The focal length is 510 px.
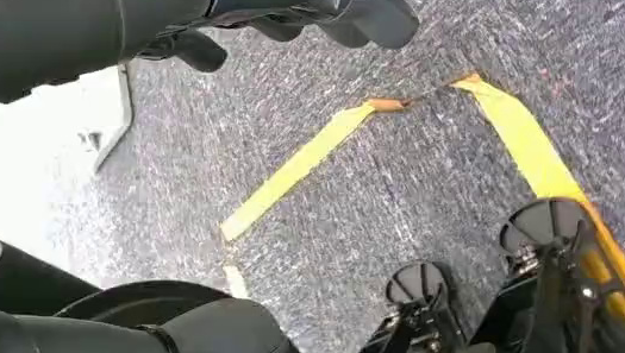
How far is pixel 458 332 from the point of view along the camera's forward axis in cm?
58.8

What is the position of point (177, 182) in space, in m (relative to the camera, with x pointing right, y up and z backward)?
(-0.296, -0.013, -1.108)

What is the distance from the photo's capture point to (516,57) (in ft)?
1.885

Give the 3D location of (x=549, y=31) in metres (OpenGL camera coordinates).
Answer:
(0.252, 0.155, -0.550)

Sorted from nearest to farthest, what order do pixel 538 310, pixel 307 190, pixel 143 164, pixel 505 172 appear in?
1. pixel 538 310
2. pixel 505 172
3. pixel 307 190
4. pixel 143 164

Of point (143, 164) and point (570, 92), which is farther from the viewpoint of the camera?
point (143, 164)

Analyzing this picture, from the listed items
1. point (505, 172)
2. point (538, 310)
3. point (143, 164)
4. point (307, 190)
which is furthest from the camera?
point (143, 164)

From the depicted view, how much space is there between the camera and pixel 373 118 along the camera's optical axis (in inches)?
28.36

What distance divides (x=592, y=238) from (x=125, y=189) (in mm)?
1103

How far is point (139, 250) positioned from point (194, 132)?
361 millimetres

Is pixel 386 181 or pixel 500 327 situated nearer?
pixel 500 327

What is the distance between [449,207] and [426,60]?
19.2cm

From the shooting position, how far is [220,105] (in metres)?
1.003

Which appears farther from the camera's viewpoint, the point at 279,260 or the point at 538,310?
the point at 279,260

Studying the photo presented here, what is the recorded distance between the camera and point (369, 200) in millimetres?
718

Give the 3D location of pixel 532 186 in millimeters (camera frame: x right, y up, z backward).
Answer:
(234, -10, -555)

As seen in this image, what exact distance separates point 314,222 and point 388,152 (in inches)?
6.82

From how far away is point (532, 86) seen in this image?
56.0 cm

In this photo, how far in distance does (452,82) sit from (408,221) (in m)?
0.184

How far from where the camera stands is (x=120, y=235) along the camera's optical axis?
131.3 cm

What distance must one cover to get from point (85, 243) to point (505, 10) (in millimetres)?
1335

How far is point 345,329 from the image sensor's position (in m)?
0.735

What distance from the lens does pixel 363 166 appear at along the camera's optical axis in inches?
28.67
